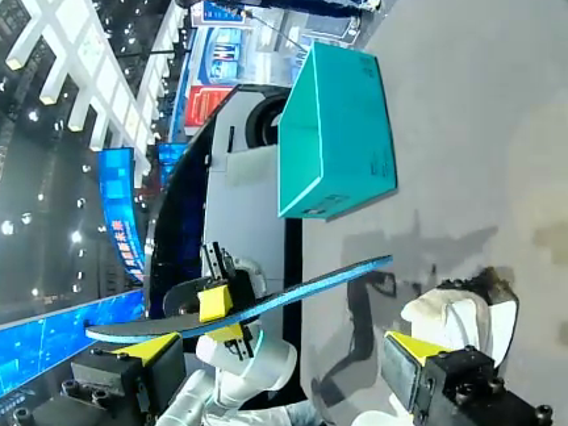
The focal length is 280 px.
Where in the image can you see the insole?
[310, 283]

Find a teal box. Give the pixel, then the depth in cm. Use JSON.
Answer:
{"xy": [337, 133], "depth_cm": 44.2}

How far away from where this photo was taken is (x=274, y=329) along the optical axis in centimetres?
249.1

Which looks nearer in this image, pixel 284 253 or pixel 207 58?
pixel 284 253

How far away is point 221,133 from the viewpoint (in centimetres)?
279.0

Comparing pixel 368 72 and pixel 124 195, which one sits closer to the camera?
pixel 368 72

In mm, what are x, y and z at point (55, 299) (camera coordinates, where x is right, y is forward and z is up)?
(-4822, 4206, -1670)

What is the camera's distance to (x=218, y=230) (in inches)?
101.80

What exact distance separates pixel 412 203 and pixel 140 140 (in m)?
7.118

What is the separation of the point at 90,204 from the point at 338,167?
6.707m

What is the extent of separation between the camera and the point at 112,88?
18.161 feet

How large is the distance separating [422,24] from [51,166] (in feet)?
20.590

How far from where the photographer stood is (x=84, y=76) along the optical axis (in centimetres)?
457.7

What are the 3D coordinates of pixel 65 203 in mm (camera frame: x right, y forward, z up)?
(-4640, 4602, 335)

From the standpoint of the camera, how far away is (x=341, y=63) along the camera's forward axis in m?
0.477

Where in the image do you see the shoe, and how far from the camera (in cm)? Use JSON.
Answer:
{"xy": [462, 314], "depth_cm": 20.5}

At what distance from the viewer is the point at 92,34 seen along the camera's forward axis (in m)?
4.328

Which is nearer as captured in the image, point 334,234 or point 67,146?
point 334,234

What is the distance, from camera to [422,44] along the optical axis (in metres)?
0.355

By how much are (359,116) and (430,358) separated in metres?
0.454
